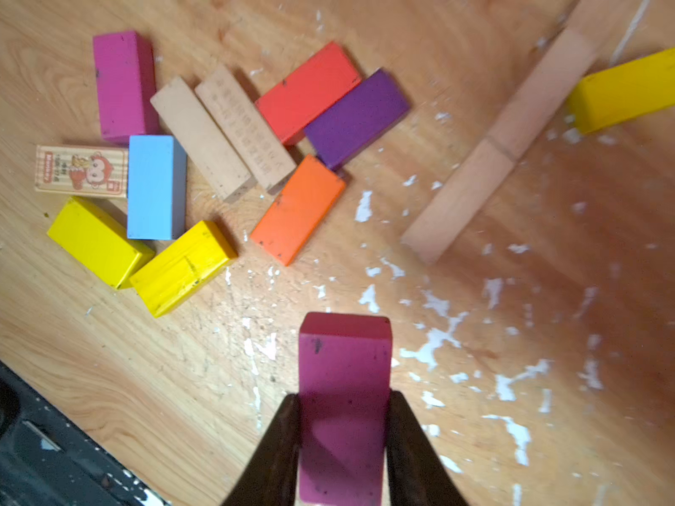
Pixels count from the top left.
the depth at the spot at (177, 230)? 18.5 cm.
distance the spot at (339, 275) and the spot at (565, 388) 16.2 cm.
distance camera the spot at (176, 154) 17.9 cm.
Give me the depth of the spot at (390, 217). 18.5 cm.
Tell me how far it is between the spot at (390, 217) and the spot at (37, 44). 26.4 cm.
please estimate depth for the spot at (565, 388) 18.2 cm.
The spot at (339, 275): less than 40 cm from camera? Yep.
